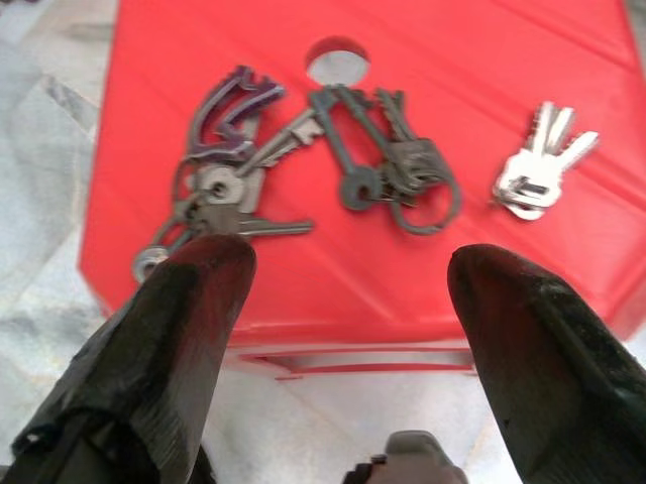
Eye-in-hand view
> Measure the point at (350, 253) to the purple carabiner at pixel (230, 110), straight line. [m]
0.086 m
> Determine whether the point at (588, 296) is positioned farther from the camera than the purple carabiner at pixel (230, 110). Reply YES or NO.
NO.
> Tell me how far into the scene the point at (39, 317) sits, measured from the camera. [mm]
Looks like 688 mm.
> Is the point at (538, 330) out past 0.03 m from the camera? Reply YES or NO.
YES.
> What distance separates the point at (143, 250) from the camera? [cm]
About 17.3 cm.
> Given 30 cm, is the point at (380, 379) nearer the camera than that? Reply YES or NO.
NO.
